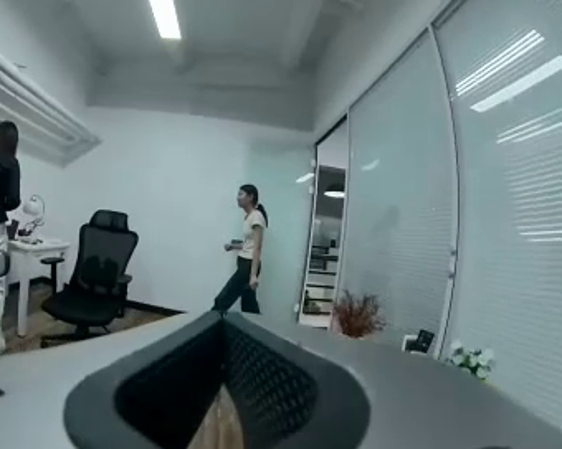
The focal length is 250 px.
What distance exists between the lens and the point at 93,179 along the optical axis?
256.2cm

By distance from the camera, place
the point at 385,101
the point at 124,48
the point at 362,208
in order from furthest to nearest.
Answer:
the point at 124,48 > the point at 362,208 > the point at 385,101

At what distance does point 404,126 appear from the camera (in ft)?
4.72

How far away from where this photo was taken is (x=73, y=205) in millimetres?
2499

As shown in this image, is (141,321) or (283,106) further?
(283,106)

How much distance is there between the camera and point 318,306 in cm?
340.4

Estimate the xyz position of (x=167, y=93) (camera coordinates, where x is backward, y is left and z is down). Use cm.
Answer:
(-278.9, 145.8, -175.3)

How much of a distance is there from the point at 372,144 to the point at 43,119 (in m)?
3.35

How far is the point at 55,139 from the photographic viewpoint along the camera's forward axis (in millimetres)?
2165

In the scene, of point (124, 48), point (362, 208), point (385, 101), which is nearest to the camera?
point (385, 101)

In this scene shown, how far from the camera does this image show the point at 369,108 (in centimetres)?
184.2

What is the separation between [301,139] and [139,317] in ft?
9.64

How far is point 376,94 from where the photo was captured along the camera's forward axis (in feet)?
5.73

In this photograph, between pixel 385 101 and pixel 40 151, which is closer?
pixel 385 101

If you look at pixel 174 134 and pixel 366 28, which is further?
pixel 174 134

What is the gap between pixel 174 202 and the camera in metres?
2.79

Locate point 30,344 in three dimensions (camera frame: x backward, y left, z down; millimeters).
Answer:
(-1225, 1799, 1001)

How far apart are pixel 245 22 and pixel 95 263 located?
9.825ft

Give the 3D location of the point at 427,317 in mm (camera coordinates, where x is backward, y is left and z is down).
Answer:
(-1140, -703, 447)

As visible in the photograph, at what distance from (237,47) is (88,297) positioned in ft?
10.83

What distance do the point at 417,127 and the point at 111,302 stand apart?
2.41m

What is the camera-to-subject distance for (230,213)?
291.6 centimetres

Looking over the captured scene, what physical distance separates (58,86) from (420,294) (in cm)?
383.7
